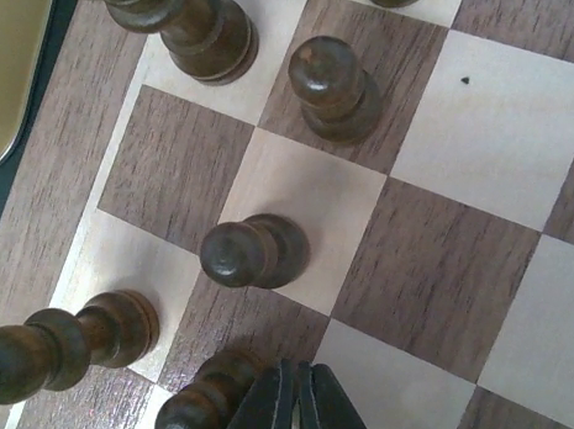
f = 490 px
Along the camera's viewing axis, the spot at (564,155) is 3 inches out.
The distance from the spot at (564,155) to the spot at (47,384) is 4 inches.
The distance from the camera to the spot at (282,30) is 4 inches.
